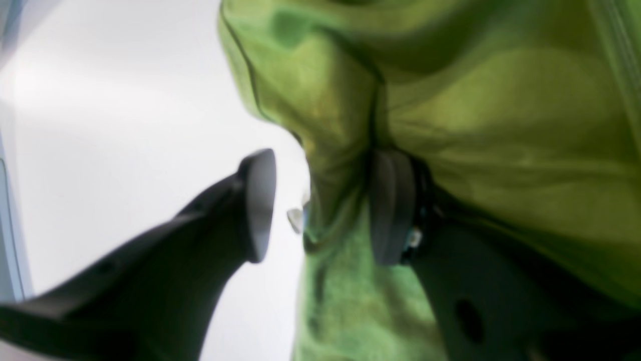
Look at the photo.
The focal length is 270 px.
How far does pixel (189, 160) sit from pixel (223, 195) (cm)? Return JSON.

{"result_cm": 7.2}

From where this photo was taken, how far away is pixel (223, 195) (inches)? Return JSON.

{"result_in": 3.2}

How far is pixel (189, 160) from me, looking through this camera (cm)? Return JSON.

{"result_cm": 14.0}

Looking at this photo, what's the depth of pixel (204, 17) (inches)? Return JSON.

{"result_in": 4.8}

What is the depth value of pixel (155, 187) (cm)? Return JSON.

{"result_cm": 15.1}

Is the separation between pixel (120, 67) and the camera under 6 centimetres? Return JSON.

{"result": false}

